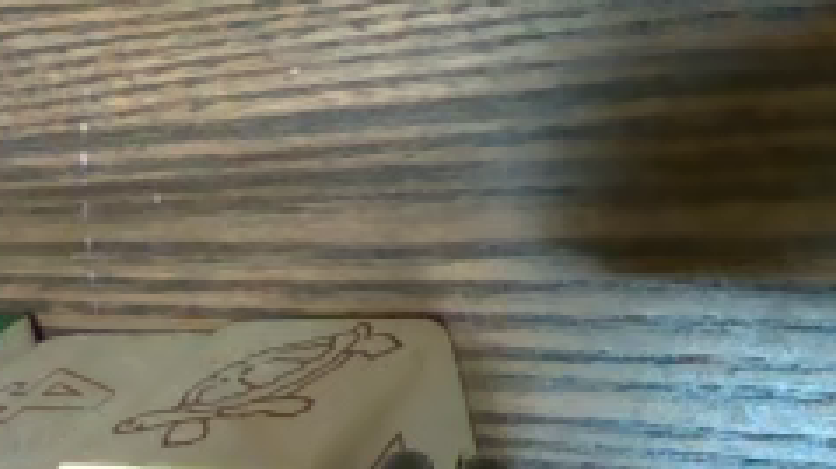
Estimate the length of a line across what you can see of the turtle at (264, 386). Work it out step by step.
Actual span ~ 2.9 cm
Opposite edges: (115, 426), (392, 352)
Apparent span = sqrt((392 - 115)**2 + (426 - 352)**2) = 287 px
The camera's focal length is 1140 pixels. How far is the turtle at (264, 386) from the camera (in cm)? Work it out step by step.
Depth = focal length * actual span / apparent span = 1140 * 2.9 / 287 = 11.5 cm
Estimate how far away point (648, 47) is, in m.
0.106
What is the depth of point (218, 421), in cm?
11.1
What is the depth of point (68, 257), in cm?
14.4
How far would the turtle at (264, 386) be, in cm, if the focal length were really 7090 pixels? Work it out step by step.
Depth = focal length * actual span / apparent span = 7090 * 2.9 / 287 = 71.6 cm
